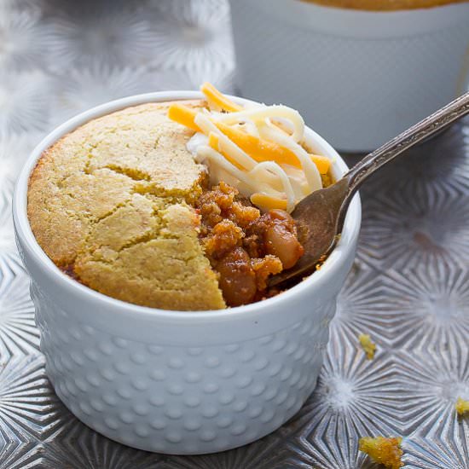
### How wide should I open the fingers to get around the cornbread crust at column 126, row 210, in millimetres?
61mm

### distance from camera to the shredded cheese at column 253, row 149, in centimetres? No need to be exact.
38cm

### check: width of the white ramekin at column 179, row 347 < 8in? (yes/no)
yes

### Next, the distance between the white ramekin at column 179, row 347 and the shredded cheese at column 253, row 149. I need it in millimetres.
69mm

